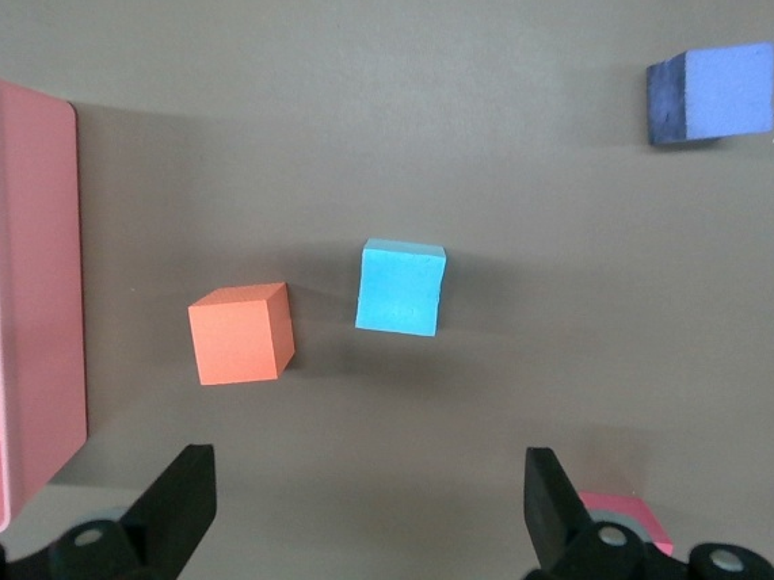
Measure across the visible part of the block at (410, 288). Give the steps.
Real size ≈ 5.7 cm
Opposite edges: (360, 283), (440, 291)
Apparent size = √((440 − 360)² + (291 − 283)²) = 80 px
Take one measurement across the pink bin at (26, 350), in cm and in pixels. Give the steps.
Real size ≈ 29.6 cm
Opposite edges: (27, 90), (27, 500)
Apparent size = 500 − 90 = 410 px
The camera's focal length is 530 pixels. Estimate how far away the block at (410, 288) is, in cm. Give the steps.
Distance from the camera = focal length × real size / apparent size = 530 × 5.7 / 80 = 37.8 cm
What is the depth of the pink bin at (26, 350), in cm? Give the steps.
Distance from the camera = focal length × real size / apparent size = 530 × 29.6 / 410 = 38.3 cm
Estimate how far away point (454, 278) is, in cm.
43.9
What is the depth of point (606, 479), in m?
0.47
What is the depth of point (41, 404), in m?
0.40
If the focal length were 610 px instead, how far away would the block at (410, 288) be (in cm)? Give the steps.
Distance from the camera = focal length × real size / apparent size = 610 × 5.7 / 80 = 43.5 cm
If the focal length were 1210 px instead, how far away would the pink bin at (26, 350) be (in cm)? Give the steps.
Distance from the camera = focal length × real size / apparent size = 1210 × 29.6 / 410 = 87.4 cm
